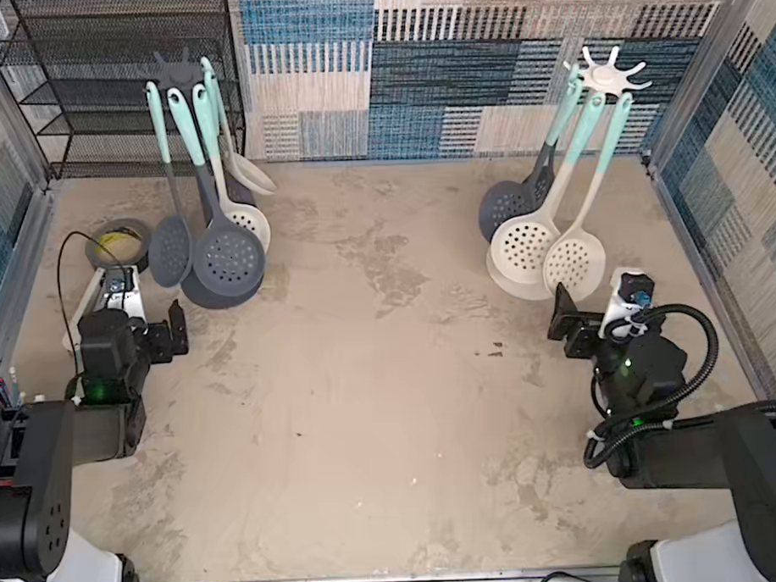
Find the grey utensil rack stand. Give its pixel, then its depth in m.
(180, 74), 0.762 m
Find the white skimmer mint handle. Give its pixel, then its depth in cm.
(252, 175), 106.5 cm
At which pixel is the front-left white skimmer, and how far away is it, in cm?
(246, 223), 95.4 cm
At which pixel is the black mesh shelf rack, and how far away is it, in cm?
(80, 57), 108.2 cm
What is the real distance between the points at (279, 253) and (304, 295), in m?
0.111
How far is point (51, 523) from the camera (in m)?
0.468
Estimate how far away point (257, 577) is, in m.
0.791
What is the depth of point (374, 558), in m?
0.802
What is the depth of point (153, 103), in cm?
75.6
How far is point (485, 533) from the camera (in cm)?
81.8
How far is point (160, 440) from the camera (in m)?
0.900
